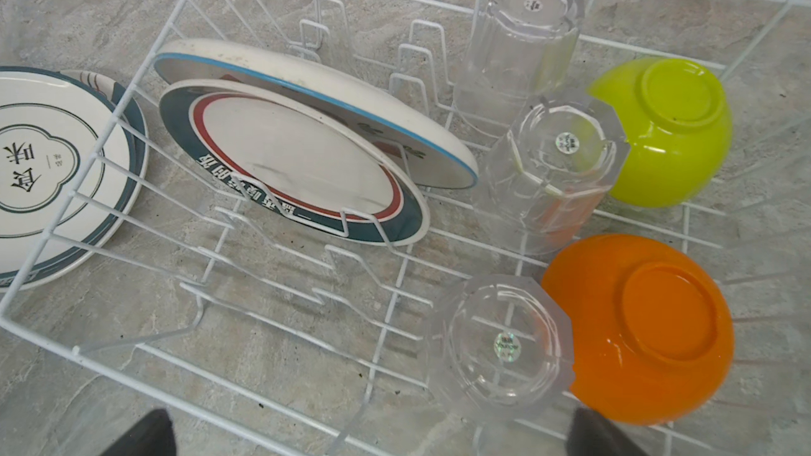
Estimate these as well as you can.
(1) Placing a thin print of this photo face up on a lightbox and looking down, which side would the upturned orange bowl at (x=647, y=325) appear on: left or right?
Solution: Right.
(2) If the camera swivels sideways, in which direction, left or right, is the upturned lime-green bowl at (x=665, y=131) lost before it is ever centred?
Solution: Left.
